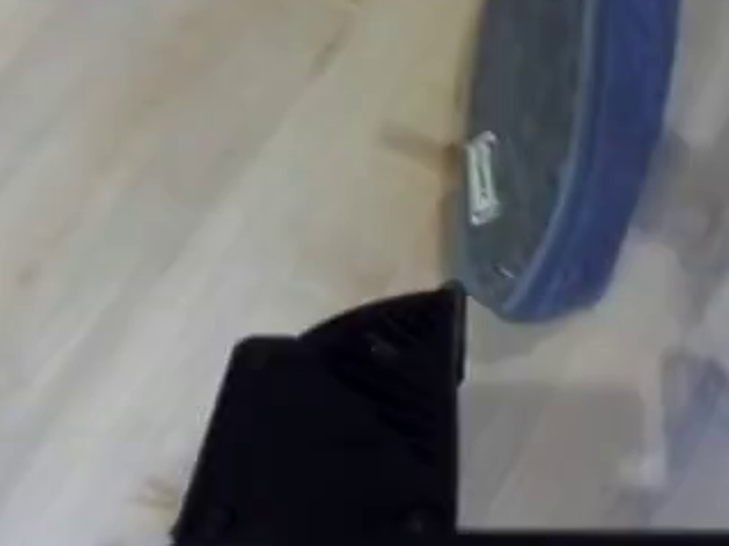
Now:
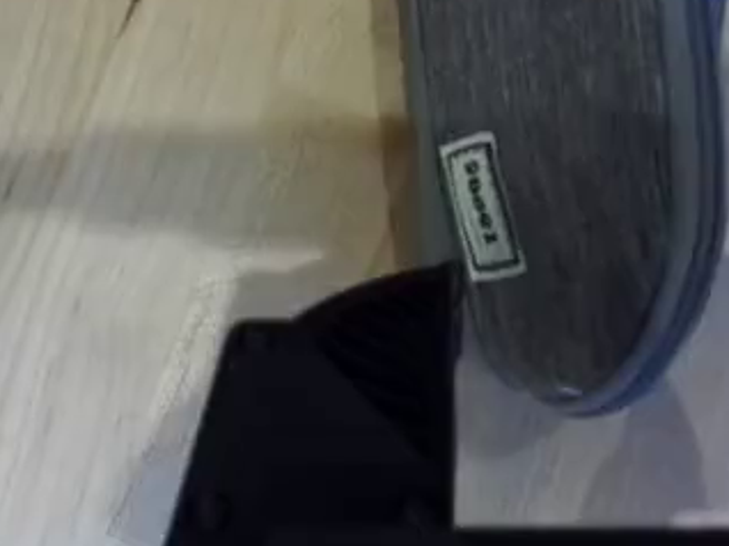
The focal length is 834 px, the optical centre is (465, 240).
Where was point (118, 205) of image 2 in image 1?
[289, 174]
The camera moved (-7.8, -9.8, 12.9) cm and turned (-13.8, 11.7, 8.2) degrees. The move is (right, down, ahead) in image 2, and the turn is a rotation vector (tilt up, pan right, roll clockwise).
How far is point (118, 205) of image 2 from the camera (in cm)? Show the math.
Match in image 1: (289, 174)
Lens distortion: small
With the camera's turn undone = (289, 174) rotated by (13.8, -11.7, -8.2) degrees = (62, -6)
Parallax in y = -6 - 205 = -211 px
Pixels from centre = -6 - 240 = -246 px
Depth = (focal length × move down - pixels from centre × move ahead) / parallax = (834 × (-9.8) - (-246) × 12.9) / (-211) = (-8173.2 - (-3173.4)) / (-211) = -4999.8 / (-211) = 23.7 cm
